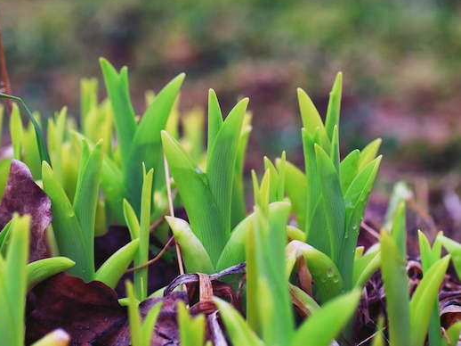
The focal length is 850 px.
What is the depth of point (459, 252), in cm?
34.3
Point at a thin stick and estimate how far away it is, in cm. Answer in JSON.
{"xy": [0, 49], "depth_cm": 41.7}
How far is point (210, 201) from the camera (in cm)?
33.7
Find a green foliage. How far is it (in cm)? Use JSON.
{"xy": [331, 185], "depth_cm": 32.3}
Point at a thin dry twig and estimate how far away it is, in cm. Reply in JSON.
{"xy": [173, 212], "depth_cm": 36.9}
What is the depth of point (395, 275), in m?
0.29
